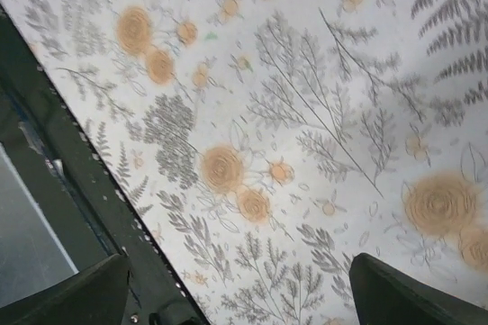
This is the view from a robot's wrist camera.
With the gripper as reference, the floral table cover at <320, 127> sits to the right.
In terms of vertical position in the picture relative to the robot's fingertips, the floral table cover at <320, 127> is further up.
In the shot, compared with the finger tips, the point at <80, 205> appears higher.
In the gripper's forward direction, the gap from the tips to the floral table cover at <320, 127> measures 153mm.
